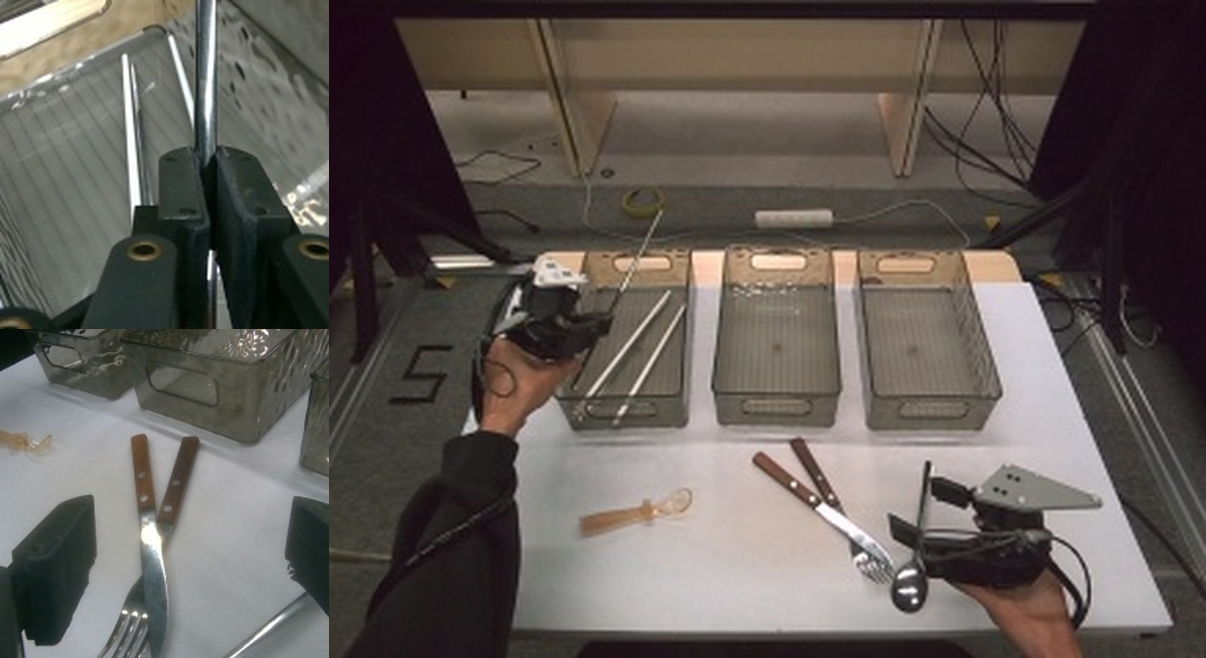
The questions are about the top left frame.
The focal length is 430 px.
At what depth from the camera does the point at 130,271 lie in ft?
0.22

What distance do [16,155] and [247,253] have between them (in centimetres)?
21.5

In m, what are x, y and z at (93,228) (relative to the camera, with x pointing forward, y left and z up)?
(0.234, 0.039, -0.035)

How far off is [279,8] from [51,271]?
0.20 meters

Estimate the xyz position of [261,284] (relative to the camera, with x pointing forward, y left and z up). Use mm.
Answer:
(78, -18, -22)

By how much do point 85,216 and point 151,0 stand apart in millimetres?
153

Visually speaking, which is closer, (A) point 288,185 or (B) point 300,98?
(B) point 300,98

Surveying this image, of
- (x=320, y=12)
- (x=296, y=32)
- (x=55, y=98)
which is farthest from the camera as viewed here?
(x=55, y=98)

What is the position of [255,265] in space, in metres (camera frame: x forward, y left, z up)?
(0.076, -0.016, -0.018)

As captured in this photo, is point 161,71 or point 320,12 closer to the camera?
point 320,12

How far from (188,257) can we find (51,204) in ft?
0.58

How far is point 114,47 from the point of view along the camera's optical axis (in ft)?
0.99

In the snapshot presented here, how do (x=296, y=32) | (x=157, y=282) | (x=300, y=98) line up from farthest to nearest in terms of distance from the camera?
(x=296, y=32) > (x=300, y=98) > (x=157, y=282)

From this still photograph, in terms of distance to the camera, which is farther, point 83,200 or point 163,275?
point 83,200

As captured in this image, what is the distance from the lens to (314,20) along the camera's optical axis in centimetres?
23.4

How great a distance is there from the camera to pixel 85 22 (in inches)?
11.09

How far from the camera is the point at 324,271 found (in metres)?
0.07

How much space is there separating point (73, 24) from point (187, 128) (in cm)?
10.1

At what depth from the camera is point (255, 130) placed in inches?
10.02

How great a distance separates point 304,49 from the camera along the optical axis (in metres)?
0.26

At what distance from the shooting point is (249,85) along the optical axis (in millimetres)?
236

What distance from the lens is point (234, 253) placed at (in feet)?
0.27

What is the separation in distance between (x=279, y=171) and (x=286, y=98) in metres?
0.05
